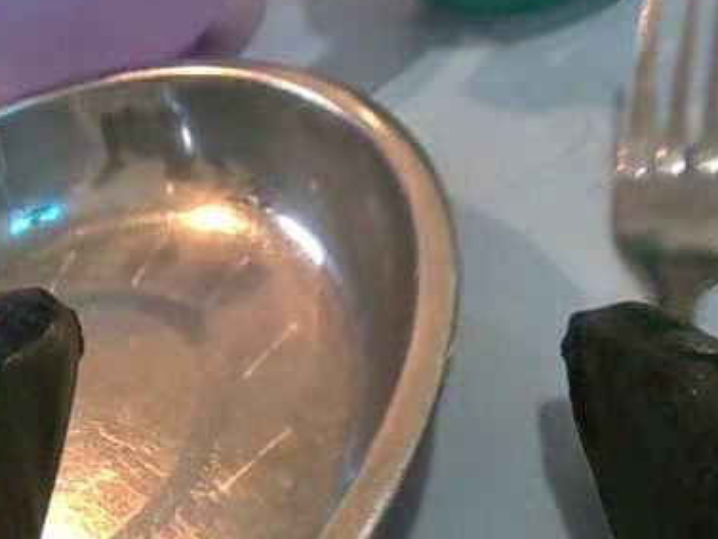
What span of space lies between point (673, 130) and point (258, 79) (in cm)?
7.8

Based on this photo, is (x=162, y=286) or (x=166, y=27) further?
(x=166, y=27)

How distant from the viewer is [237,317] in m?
0.14

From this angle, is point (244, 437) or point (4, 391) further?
point (244, 437)

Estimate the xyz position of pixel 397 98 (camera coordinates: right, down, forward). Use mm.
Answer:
(9, -41, 191)

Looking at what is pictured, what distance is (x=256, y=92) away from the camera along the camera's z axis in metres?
0.15

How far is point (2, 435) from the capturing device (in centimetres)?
6.9

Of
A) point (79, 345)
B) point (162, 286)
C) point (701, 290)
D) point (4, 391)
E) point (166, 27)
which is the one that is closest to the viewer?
point (4, 391)

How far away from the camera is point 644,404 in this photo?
0.275ft

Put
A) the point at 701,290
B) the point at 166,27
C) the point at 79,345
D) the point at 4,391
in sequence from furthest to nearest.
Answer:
the point at 166,27 → the point at 701,290 → the point at 79,345 → the point at 4,391

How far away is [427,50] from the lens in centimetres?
20.5

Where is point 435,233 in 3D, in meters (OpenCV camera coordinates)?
(0.010, -0.005, 0.109)

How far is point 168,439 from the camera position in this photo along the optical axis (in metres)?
0.13

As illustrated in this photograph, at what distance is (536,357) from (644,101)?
0.07 m

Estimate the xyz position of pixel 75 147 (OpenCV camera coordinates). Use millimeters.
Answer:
(-65, -28, 174)

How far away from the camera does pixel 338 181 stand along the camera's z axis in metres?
0.14

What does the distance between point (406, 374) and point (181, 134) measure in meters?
0.10

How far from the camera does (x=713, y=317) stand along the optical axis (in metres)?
0.12

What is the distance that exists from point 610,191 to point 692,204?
0.052ft

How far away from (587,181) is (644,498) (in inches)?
3.09

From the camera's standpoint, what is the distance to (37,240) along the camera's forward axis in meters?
0.18

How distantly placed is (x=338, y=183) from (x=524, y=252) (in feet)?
0.12

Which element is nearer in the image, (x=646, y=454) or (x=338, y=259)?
(x=646, y=454)
